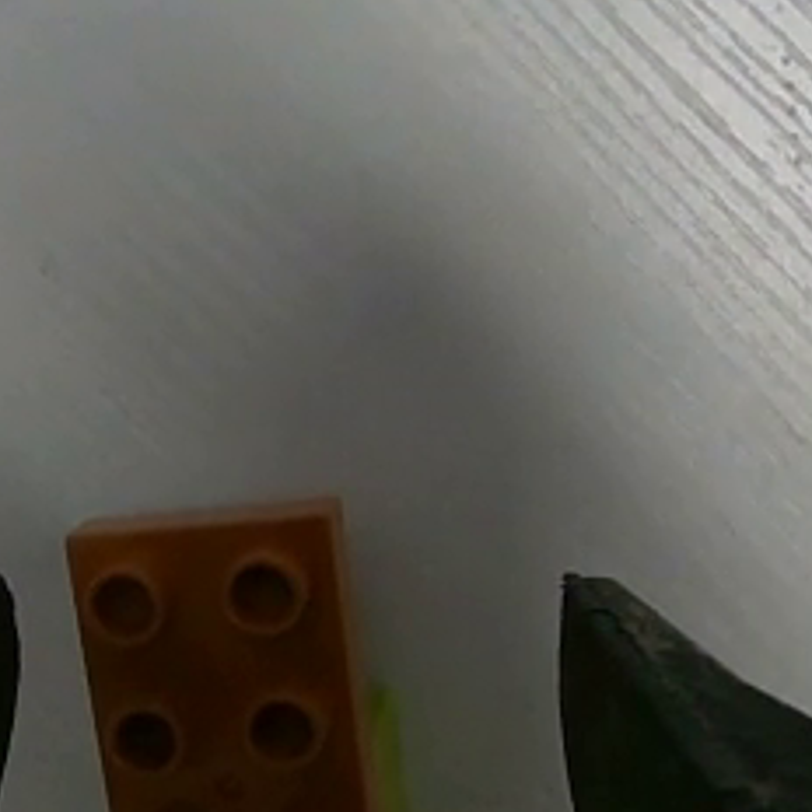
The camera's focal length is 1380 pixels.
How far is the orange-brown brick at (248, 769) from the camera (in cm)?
16.4
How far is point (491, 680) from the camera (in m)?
0.18
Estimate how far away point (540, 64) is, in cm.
16.7
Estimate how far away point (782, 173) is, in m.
0.17
